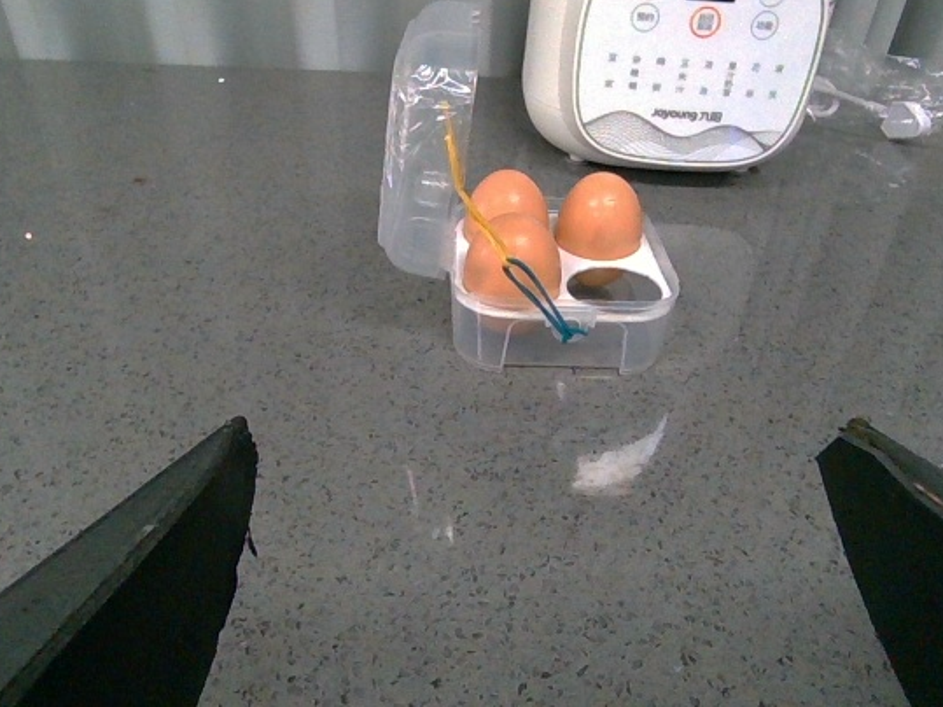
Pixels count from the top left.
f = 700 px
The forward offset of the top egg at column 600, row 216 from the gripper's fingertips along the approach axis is 22.7 centimeters.
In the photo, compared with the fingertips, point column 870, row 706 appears lower.
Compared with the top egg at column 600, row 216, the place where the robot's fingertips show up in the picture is lower.
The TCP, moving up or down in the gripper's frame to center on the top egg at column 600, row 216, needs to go 6.2 centimeters down.
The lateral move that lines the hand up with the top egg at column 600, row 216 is 5.0 centimeters to the right.
